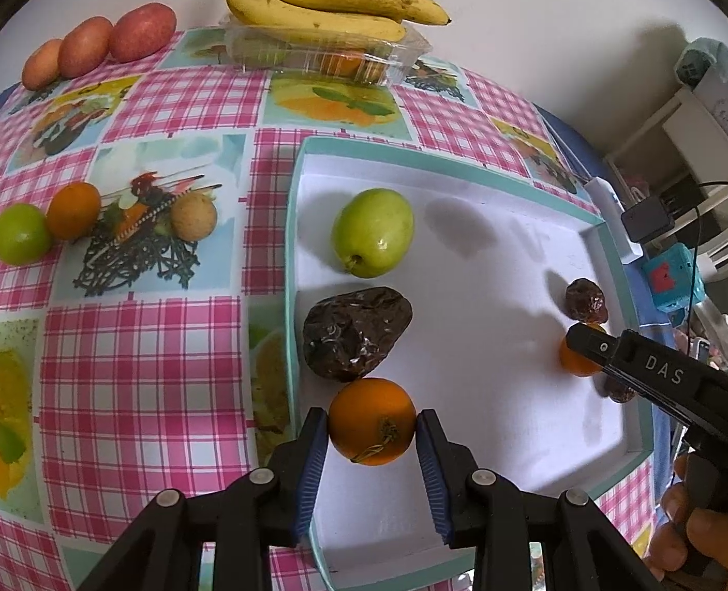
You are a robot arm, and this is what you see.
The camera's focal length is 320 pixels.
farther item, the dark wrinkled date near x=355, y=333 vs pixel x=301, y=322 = Pixel x=301, y=322
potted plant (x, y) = No potted plant in view
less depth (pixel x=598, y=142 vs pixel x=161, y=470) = Pixel x=161, y=470
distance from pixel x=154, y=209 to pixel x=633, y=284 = 47.9 centimetres
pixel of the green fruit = x=373, y=232
